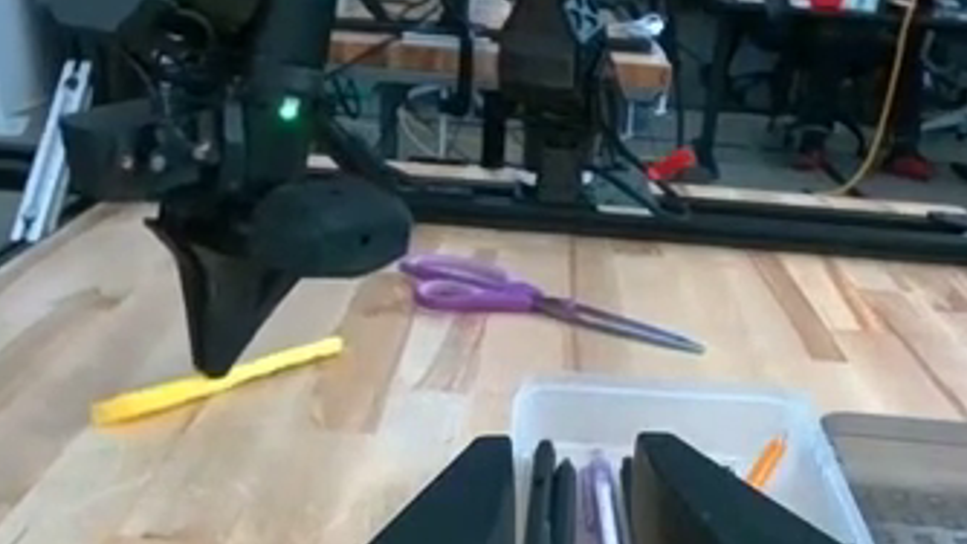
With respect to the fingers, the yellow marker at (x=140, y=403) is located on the left.
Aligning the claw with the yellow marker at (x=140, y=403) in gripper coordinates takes 0.19 meters to the left and 0.14 meters down.
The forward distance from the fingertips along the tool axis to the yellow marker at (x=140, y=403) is 0.32 meters.
